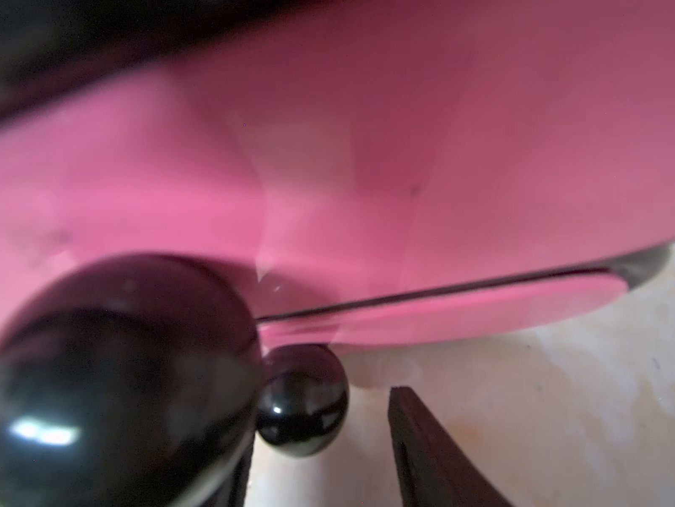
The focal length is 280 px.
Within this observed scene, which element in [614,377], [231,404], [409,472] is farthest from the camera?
[614,377]

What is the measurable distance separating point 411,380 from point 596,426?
2.32 inches

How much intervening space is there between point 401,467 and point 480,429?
3.7cm

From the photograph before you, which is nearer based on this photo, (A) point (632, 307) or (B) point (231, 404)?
(B) point (231, 404)

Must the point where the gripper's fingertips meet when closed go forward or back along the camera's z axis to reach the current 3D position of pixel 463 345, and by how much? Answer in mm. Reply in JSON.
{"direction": "forward", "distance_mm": 20}

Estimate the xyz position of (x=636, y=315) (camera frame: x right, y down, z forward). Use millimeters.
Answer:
(108, 21, 111)

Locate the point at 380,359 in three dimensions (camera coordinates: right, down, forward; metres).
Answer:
(0.017, 0.040, 0.117)

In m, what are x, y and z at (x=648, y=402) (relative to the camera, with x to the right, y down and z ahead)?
(0.101, 0.046, 0.101)

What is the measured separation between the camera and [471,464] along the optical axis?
0.226 ft

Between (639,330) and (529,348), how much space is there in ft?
0.118

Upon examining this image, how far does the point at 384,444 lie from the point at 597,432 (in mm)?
69

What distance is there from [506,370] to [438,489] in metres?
0.059

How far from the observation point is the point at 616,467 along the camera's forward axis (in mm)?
96

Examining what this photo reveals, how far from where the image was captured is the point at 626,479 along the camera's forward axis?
0.311 ft

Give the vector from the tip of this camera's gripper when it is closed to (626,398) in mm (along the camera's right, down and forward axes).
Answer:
(102, -4, 7)

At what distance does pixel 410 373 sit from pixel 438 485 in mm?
48

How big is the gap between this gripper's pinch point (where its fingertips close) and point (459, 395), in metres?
0.053

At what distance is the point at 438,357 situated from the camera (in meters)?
0.115

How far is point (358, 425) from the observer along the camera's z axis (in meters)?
0.109

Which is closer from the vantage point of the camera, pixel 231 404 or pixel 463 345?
pixel 231 404

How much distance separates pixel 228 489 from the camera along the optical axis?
0.072m

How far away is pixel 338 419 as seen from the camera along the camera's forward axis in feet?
0.276

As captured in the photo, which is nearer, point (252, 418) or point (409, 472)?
point (252, 418)

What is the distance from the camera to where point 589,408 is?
10.3cm

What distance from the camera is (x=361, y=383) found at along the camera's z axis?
0.114 meters

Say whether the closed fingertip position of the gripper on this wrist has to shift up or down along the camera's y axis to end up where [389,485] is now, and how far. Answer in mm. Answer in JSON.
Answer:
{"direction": "down", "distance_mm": 25}

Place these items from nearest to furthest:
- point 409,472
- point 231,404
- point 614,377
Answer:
point 231,404
point 409,472
point 614,377
